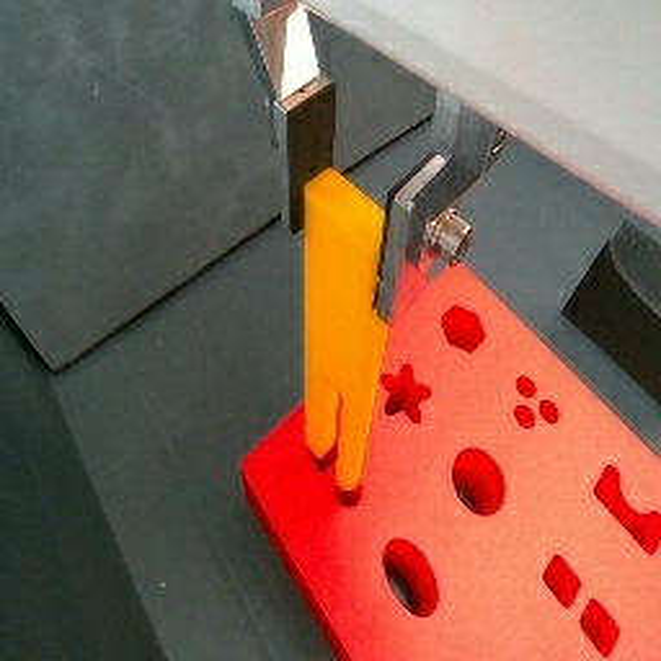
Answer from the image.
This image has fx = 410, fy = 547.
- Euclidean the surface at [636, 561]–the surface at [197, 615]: 281 millimeters
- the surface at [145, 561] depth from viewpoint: 279 millimeters
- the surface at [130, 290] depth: 357 millimeters
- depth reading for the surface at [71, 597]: 201 millimeters
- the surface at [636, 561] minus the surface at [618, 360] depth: -126 millimeters
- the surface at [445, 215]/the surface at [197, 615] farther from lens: the surface at [197, 615]
